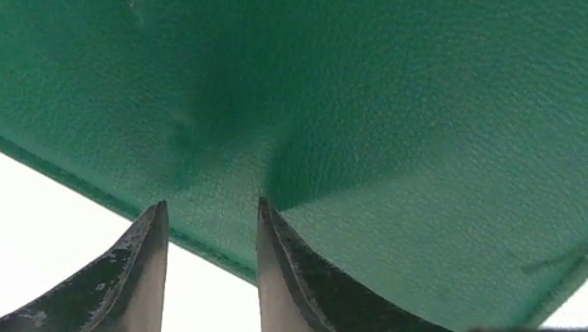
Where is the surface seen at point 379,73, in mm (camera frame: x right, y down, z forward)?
(21, -24, 144)

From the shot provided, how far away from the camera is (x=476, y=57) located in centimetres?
14.1

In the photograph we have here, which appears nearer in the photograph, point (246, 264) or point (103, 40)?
point (103, 40)

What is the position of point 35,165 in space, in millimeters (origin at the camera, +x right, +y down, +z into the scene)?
(-82, 0, 162)

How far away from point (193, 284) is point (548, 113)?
18.7cm

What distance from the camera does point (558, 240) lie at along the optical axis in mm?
165

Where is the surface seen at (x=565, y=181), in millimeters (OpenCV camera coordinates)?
(72, 4, 156)

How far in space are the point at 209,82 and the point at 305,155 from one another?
0.111 feet

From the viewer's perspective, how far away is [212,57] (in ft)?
0.470

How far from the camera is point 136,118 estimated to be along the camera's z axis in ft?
0.501

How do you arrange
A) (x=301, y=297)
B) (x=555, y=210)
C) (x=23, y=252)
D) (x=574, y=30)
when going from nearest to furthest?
(x=301, y=297), (x=574, y=30), (x=555, y=210), (x=23, y=252)

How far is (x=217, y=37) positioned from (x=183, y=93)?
0.062ft

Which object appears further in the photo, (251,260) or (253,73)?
(251,260)

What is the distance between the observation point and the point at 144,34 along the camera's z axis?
141mm

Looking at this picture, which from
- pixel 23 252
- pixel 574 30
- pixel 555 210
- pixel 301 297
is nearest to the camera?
pixel 301 297

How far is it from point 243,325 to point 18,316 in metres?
0.219

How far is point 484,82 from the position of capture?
5.68 inches

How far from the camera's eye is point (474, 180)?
0.514ft

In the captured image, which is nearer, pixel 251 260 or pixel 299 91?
pixel 299 91

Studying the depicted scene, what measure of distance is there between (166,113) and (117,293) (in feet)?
0.254

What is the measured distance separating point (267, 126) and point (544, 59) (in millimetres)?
71

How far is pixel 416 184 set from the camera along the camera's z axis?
158mm

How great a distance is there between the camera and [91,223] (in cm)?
26.3
